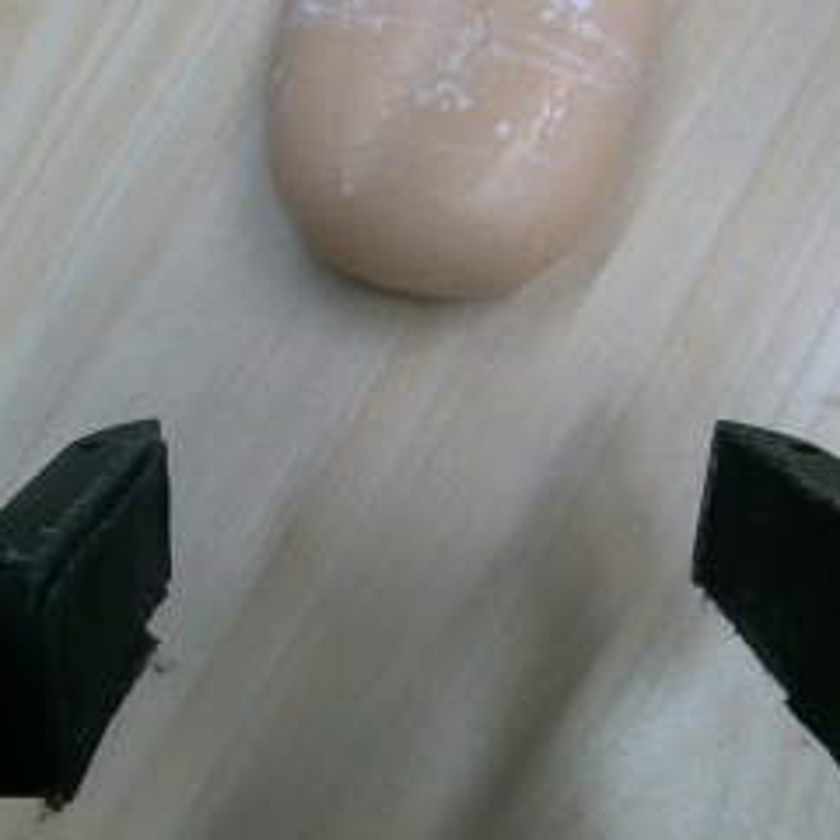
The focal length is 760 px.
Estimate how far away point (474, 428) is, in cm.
12.8
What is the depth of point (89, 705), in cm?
7.1
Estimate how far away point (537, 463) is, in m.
0.13
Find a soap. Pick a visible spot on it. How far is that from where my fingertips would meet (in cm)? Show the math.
Where the fingertips would meet: pixel (436, 463), depth ≈ 11.2 cm
Soap: pixel (442, 134), depth ≈ 10.7 cm
Forward = object depth - fingertip depth = 10.7 - 11.2 = -0.5 cm
Right of the fingertips ≈ 0.0 cm
Down from the fingertips ≈ -4.7 cm
Distance = sqrt(forward^2 + right^2 + down^2) = sqrt((-0.5)^2 + 0.0^2 + (-4.7)^2) = 4.7 cm
